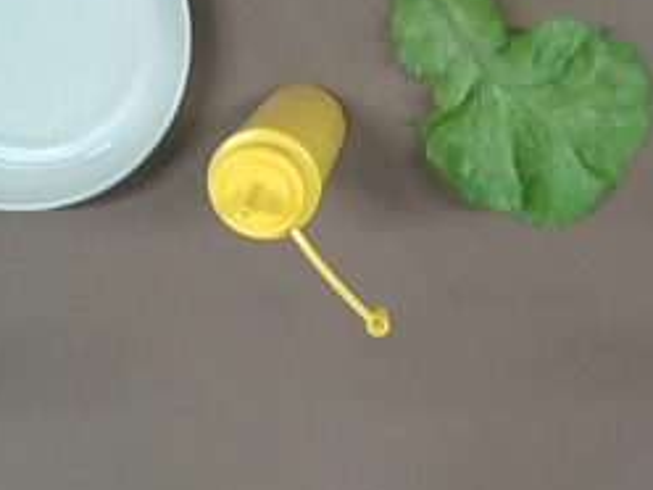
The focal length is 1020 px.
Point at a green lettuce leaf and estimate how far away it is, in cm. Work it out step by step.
Location: (543, 109)
Opposite edges: (396, 39), (625, 164)
Size in pixels = sqrt((625 - 396)^2 + (164 - 39)^2) = 261 px
Actual size ≈ 14.2 cm
Depth = focal length * actual size / size in pixels = 1020 * 14.2 / 261 = 55.5 cm
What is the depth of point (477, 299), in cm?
59.2
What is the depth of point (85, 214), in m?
0.573
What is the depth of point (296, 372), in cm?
60.6
